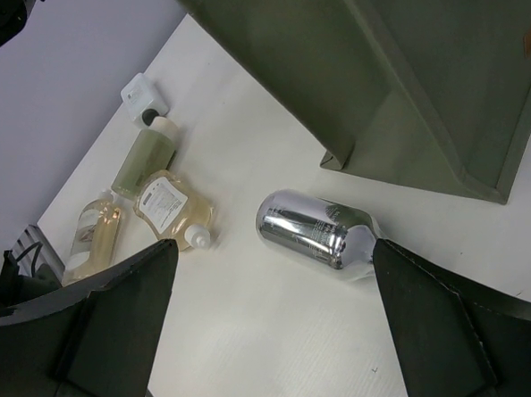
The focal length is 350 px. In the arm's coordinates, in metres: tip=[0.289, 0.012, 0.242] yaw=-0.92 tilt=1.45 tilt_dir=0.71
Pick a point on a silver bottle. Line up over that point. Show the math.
Silver bottle: pixel (315, 229)
Spot straight below the gripper: (400, 339)
Gap right in the image ≈ -0.048 m
Gap up in the image ≈ 0.096 m
Image right, in the arm's axes = (cos(yaw), sin(yaw)) = (cos(-0.92), sin(-0.92)) = (0.606, -0.796)
Image up, in the arm's axes = (-sin(yaw), cos(yaw)) = (0.796, 0.606)
Move = gap right × image right + gap up × image up = -0.048 × (0.606, -0.796) + 0.096 × (0.796, 0.606) = (0.047, 0.096) m
New position = tip + move = (0.289, 0.012) + (0.047, 0.096) = (0.336, 0.108) m
Length of the move = √(0.047² + 0.096²) = 0.107 m
Lined up to begin with (within 0.02 m)? 0.107 ≥ 0.02, so no
